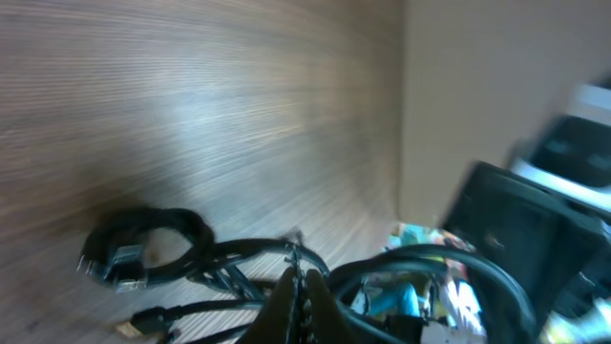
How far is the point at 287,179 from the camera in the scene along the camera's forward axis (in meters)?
0.388

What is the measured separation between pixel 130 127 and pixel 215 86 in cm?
8.6

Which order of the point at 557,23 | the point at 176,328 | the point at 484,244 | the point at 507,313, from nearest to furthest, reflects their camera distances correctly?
the point at 507,313 < the point at 484,244 < the point at 176,328 < the point at 557,23

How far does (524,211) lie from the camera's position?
0.176 m

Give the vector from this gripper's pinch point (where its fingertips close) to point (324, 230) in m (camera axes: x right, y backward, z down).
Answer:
(0.030, -0.407, 0.060)

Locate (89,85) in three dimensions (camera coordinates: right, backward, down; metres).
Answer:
(-0.129, -0.182, -0.052)

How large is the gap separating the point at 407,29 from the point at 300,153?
638 millimetres

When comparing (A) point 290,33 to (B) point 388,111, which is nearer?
(A) point 290,33

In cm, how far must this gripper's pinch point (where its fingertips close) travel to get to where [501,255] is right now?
14.2

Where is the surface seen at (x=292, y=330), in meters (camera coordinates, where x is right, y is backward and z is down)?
(-0.003, -0.066, 0.033)

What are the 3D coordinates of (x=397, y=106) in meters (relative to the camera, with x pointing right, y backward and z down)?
(0.248, -0.839, -0.180)

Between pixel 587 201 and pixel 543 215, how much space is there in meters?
0.024

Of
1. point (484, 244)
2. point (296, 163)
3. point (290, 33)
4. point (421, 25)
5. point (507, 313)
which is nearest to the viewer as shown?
point (507, 313)

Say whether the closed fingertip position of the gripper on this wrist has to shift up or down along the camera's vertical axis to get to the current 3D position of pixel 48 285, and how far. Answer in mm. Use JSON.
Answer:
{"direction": "down", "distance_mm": 30}

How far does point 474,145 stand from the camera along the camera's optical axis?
2.789 feet

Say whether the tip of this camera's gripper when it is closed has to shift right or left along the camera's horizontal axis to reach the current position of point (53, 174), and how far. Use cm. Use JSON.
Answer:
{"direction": "left", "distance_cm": 14.0}

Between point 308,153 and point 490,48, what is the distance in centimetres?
64.3

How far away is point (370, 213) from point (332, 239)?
0.718 ft

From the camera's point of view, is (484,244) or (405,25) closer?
(484,244)

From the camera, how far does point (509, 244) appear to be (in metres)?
0.176

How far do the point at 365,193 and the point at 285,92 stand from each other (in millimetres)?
370

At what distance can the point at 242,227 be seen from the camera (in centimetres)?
32.0

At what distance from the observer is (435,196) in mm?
945

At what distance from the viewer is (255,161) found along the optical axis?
32.8cm

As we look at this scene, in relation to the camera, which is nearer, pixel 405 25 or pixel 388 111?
pixel 388 111

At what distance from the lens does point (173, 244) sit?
0.245m

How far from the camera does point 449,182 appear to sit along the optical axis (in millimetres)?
912
